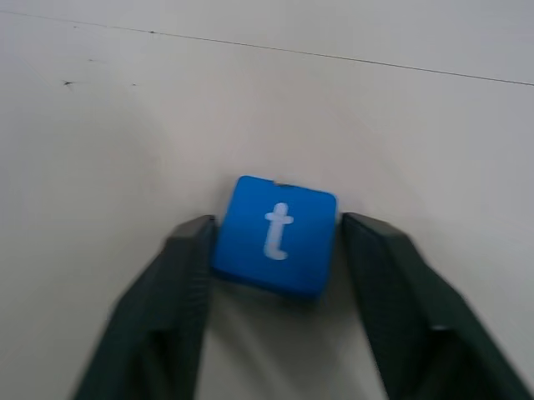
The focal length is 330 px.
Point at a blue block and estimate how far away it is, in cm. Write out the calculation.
Location: (275, 241)
Edges: (222, 225), (331, 248)
Size in the image = sqrt((331 - 222)**2 + (248 - 225)**2) = 111 px
True size ~ 3.2 cm
Distance from the camera = focal length * true size / size in the image = 330 * 3.2 / 111 = 9.5 cm
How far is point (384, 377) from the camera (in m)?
0.074
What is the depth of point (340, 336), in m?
0.087
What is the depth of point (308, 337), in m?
0.088
